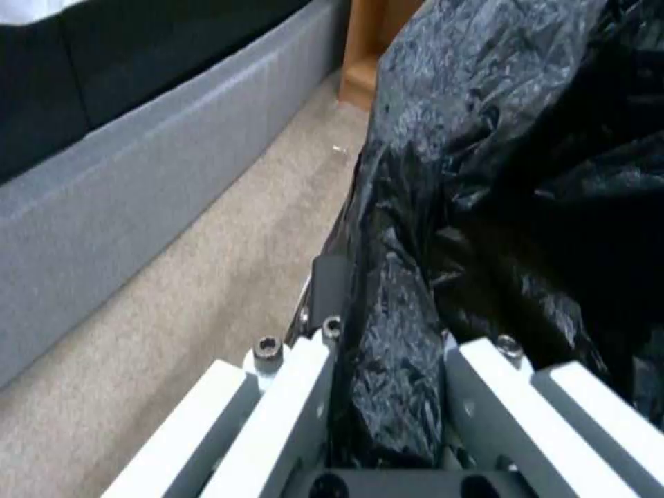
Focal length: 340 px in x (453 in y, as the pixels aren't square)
- distance camera to the point at column 463, row 52: 13.4 cm
- distance between the point at column 292, row 118 and the point at column 418, row 188: 81.2 cm
- z offset the point at column 232, row 218 from the point at column 406, row 169: 53.3 cm
- the point at column 418, row 188 distance from lens: 12.0 cm
- the point at column 409, row 194 camera range: 11.8 cm
